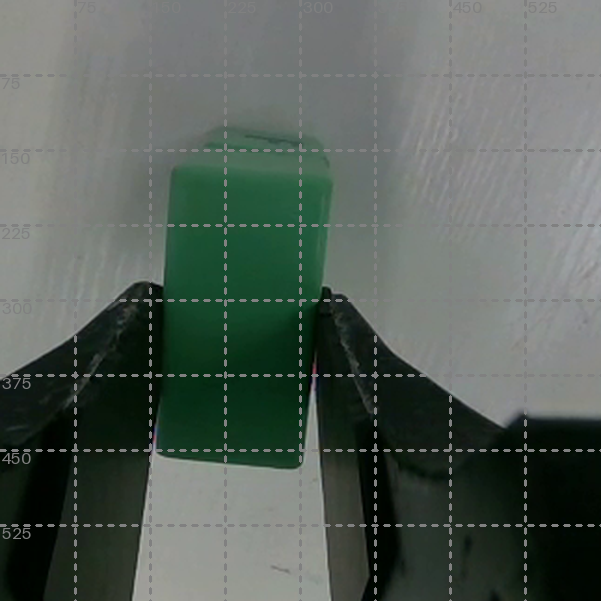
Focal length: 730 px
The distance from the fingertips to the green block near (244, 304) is 1 cm.
